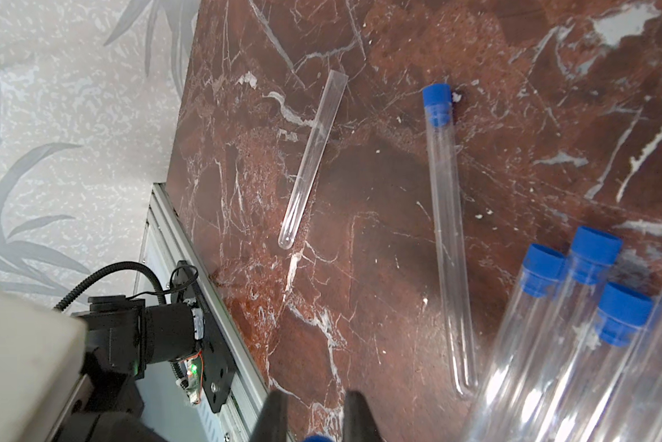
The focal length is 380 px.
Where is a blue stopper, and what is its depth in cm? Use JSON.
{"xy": [545, 263], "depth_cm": 16.8}
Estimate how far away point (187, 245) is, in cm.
55.7
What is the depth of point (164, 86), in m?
0.653
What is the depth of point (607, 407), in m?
0.155
